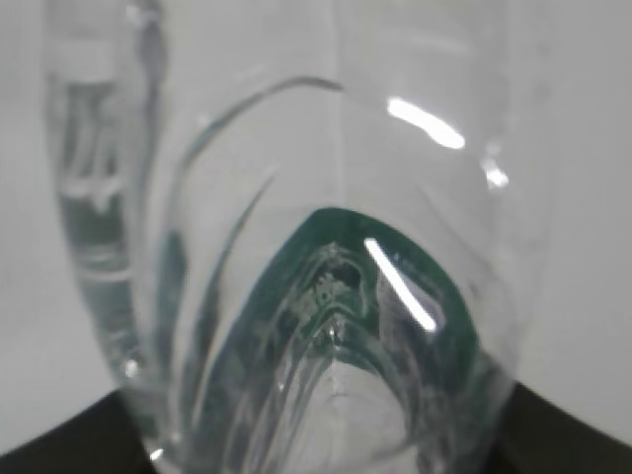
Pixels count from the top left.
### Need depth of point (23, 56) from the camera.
Point (23, 56) has a depth from the camera of 23.9 cm.

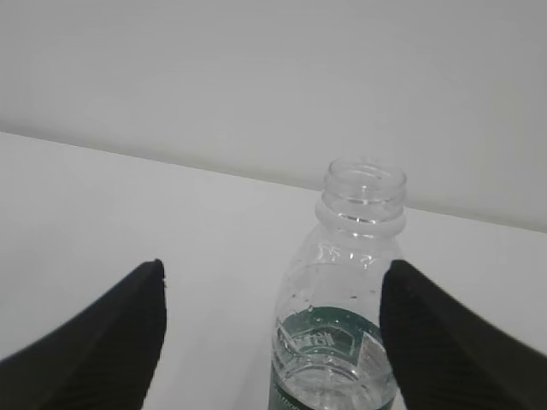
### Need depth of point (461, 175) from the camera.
Point (461, 175) has a depth from the camera of 44.5 cm.

